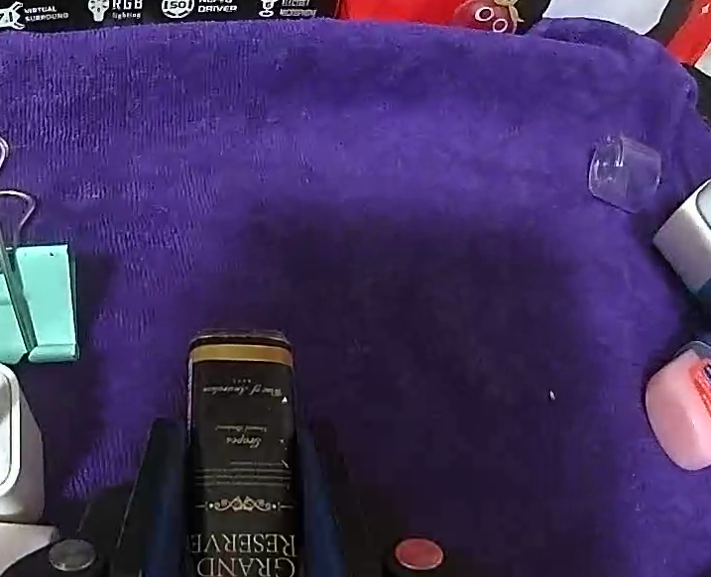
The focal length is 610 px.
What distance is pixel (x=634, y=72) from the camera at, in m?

0.230 m.

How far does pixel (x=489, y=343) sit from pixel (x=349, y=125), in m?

0.081 m.

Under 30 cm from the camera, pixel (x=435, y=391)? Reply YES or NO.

YES.

